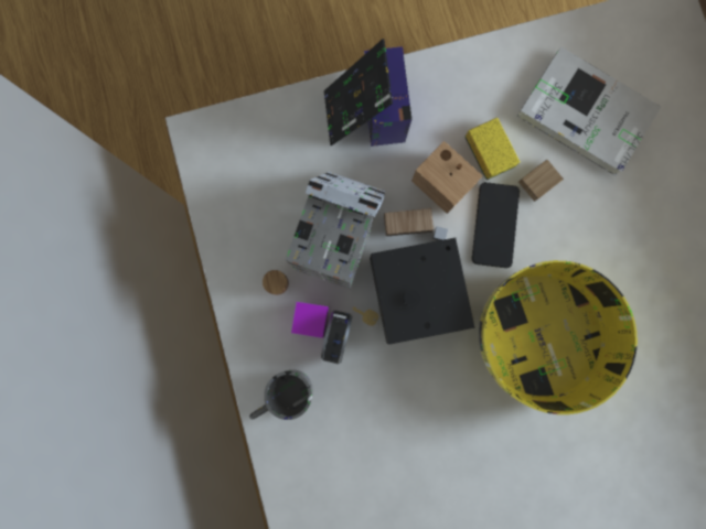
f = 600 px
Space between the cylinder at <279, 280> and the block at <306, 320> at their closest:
30mm
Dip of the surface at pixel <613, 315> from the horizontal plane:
81 degrees
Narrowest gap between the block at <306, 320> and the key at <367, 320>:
40mm
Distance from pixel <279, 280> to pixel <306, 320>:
82mm
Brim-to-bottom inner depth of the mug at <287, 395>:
70mm
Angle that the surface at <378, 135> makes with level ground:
90 degrees
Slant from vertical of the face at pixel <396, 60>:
90 degrees
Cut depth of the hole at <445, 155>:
12mm
